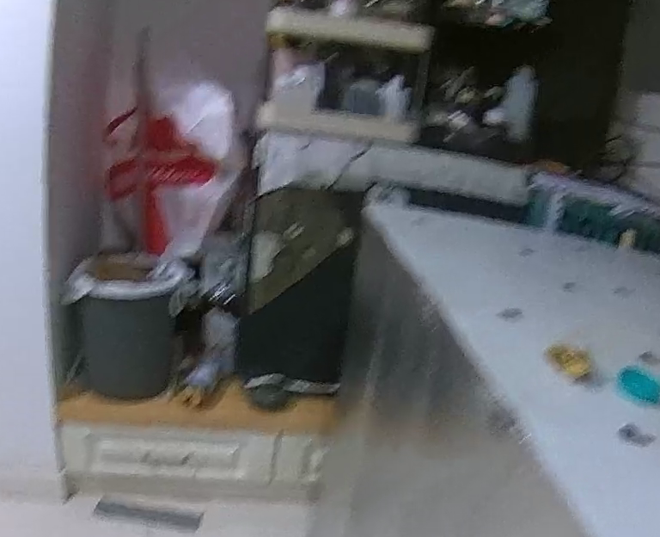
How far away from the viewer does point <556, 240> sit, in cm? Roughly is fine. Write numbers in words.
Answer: one hundred twenty-one centimetres
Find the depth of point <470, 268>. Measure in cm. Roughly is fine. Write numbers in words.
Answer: eighty-nine centimetres
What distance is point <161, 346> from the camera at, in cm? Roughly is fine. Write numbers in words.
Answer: one hundred thirty-nine centimetres
